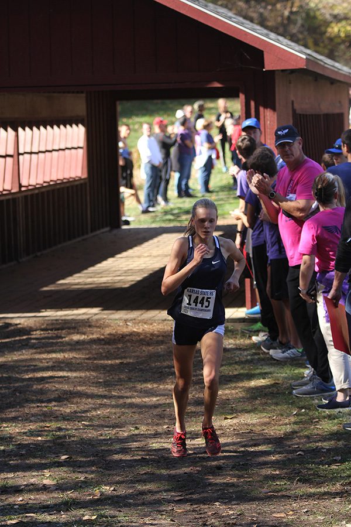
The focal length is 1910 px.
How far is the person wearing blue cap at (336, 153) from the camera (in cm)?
1868.7
